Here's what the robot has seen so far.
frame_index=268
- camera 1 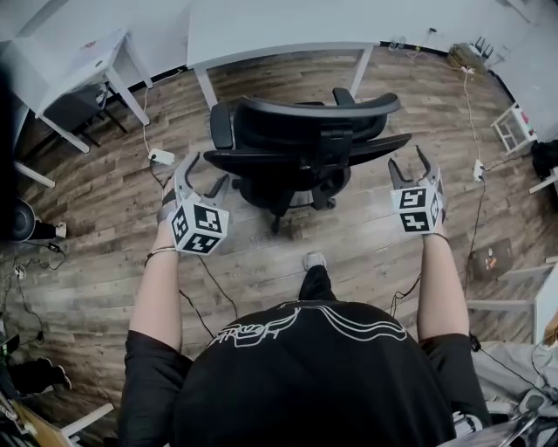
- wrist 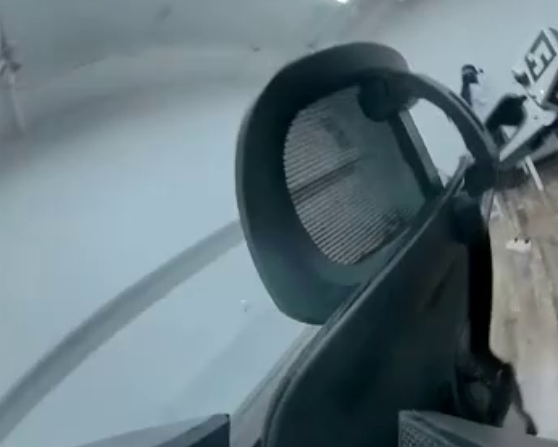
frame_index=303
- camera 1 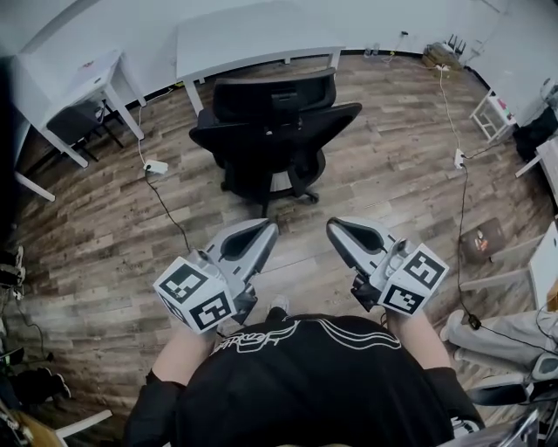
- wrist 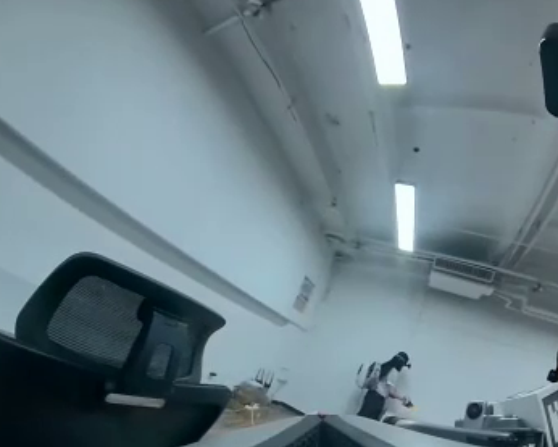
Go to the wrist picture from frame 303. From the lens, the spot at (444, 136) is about 2.00 meters away.
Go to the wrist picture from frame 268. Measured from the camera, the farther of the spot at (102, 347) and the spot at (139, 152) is the spot at (139, 152).
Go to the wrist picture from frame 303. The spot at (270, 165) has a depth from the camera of 2.73 meters.
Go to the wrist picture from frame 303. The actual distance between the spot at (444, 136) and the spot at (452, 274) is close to 1.77 meters.
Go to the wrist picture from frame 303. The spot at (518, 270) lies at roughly 2.44 meters from the camera.
